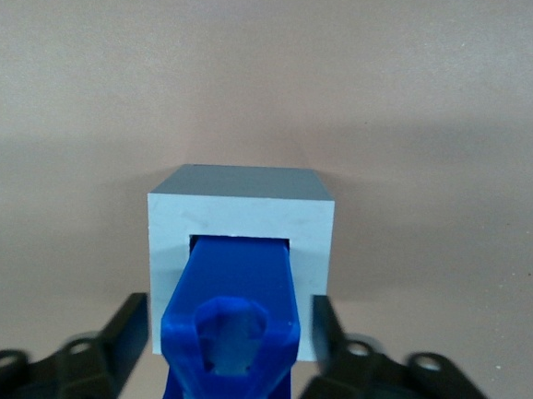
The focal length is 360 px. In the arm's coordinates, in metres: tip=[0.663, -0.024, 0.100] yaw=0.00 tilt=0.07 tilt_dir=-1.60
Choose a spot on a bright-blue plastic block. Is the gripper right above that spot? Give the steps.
Bright-blue plastic block: pixel (230, 321)
Spot straight below the gripper: (235, 300)
Error right in the image ≈ 0.000 m
Error up in the image ≈ 0.007 m, after correcting for the viewing angle (in raw pixels, the point is below the landing spot)
Image right, in the arm's axes = (cos(yaw), sin(yaw)) = (cos(0.00), sin(0.00)) = (1.000, 0.000)
Image up, in the arm's axes = (-sin(yaw), cos(yaw)) = (0.000, 1.000)
Move = error right × image right + error up × image up = 0.000 × (1.000, 0.000) + 0.007 × (0.000, 1.000) = (0.000, 0.007) m
Target = tip + move = (0.663, -0.024) + (0.000, 0.007) = (0.663, -0.017) m
Length of the move = √(0.000² + 0.007²) = 0.007 m
Lined up (within 0.02 m)? 0.007 < 0.02, so yes
